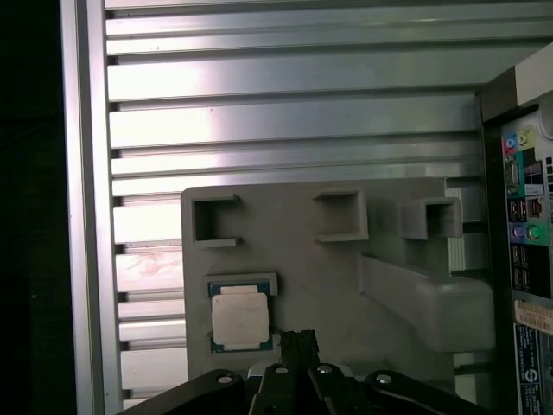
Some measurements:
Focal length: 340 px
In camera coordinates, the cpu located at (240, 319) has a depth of 0.26 m.
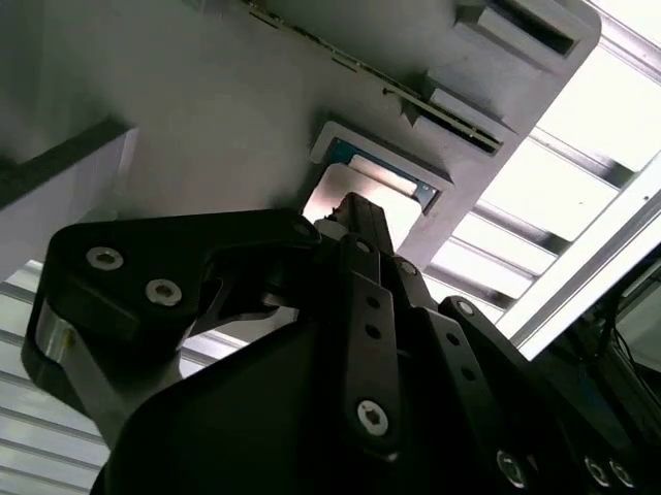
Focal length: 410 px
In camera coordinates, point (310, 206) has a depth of 0.17 m.
